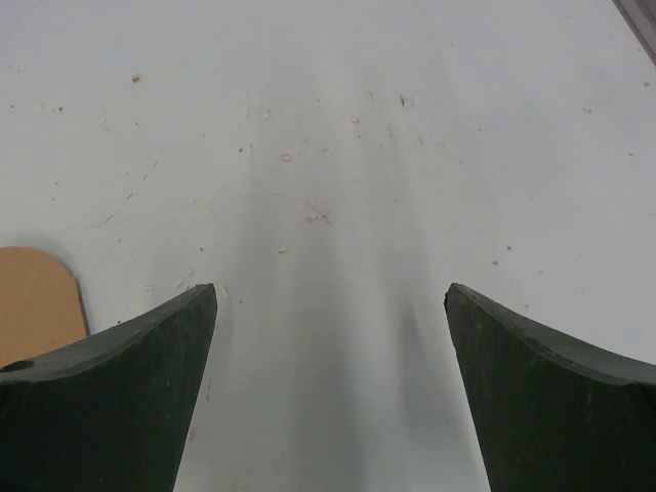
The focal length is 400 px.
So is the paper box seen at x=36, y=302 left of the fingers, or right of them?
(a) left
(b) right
a
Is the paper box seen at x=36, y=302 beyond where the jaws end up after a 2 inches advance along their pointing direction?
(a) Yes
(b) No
b
